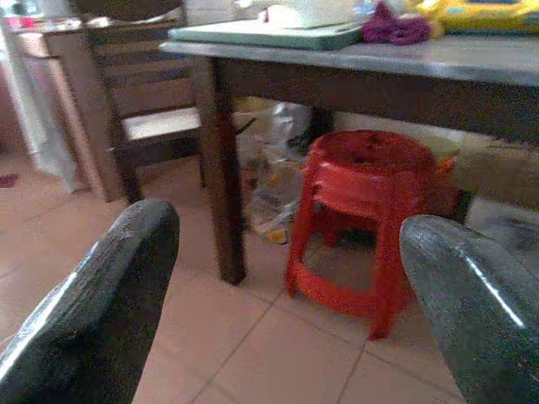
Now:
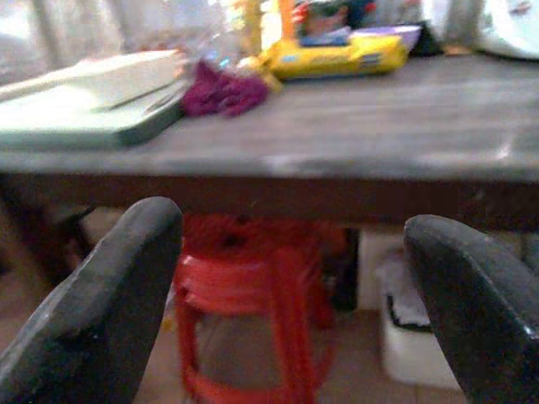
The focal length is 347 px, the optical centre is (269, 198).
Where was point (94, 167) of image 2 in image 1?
[300, 59]
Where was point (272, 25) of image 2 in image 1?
out of view
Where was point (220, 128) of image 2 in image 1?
[390, 49]
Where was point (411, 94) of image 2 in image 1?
out of view
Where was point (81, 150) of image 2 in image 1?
[291, 49]
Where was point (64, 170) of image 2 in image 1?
[278, 60]
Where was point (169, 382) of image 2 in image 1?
[274, 275]
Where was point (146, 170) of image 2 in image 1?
[336, 64]
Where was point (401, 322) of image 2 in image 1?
hidden
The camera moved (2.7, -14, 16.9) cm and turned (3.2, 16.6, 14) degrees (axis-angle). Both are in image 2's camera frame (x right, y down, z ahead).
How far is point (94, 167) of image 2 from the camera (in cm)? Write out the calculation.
In image 1: (300, 59)
Lens distortion: small
Without the rotation = (300, 59) rotated by (-3.2, -16.6, -14) degrees = (167, 86)
Disparity in y = 86 − 167 = -81 px
Pixels from centre = 86 − 198 = -112 px
Depth = (focal length × move down − pixels from centre × move ahead) / disparity = (347 × (-14) − (-112) × 16.9) / (-81) = (-4858 − (-1892.8)) / (-81) = -2965.2 / (-81) = 36.6 cm
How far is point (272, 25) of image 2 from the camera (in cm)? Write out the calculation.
In image 1: out of view, so can't triangulate
Depth ≈ 70.0 cm
